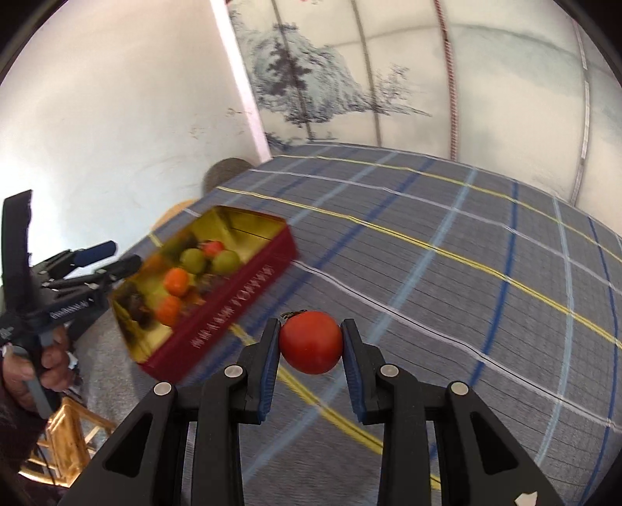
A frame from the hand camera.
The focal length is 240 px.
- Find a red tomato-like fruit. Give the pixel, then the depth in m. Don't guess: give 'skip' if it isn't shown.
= (311, 341), 0.104 m
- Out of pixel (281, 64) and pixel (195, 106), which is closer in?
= pixel (281, 64)
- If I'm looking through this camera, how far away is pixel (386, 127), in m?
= 0.969
